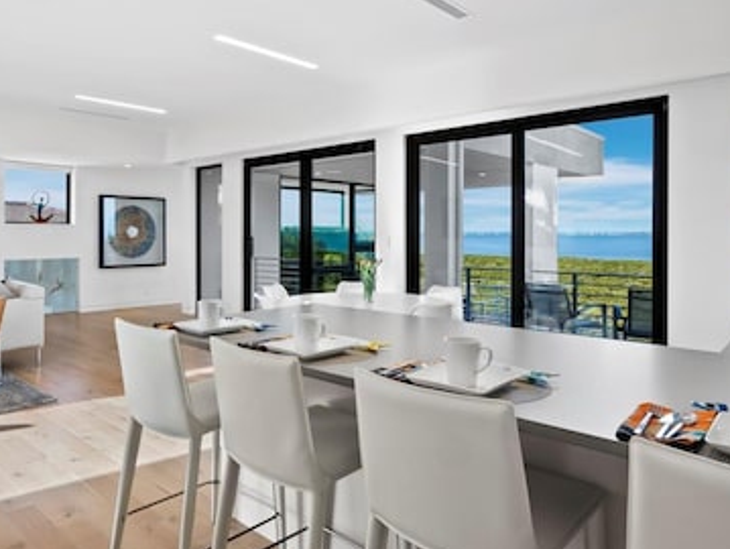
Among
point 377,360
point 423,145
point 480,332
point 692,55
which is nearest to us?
point 377,360

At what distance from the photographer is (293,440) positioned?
1.54 metres

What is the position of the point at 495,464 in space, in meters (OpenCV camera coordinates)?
(0.23, 0.34, 1.15)

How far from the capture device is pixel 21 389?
461 cm

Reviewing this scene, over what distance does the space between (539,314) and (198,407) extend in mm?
3842

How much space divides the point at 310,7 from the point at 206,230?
5.75 meters

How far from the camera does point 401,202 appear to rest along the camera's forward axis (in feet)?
20.2

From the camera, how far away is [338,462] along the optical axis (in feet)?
5.38

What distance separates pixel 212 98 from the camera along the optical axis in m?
6.50

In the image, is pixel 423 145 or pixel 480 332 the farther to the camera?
pixel 423 145

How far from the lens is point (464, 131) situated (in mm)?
5718

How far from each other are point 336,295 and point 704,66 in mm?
3008

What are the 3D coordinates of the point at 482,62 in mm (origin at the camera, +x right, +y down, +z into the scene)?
(971, -1802, 5078)

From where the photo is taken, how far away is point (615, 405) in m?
1.33

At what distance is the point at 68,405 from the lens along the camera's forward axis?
13.9ft

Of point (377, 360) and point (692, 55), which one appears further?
point (692, 55)

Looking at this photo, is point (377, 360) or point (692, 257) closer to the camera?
point (377, 360)

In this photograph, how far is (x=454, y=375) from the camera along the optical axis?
143cm

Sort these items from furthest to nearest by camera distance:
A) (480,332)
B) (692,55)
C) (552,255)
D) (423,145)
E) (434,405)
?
(423,145) > (552,255) > (692,55) > (480,332) > (434,405)

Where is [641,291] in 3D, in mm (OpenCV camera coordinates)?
(2017, 109, 4705)

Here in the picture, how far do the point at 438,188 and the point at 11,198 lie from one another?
598cm

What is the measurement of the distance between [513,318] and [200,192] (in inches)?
221

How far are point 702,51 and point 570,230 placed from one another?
1.55 metres
